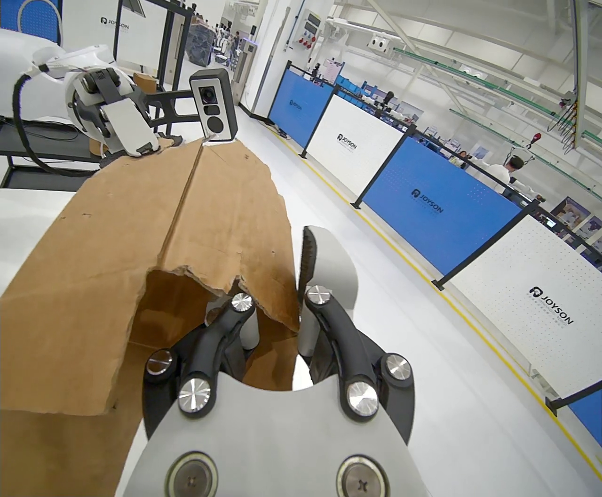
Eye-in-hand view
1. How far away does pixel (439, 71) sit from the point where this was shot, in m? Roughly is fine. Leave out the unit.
4.31
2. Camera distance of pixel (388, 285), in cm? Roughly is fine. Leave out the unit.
196
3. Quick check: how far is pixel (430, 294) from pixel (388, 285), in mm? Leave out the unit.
523
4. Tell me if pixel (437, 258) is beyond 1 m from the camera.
Yep
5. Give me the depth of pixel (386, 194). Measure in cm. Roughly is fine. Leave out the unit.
278
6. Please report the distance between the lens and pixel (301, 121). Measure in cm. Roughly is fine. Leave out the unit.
357
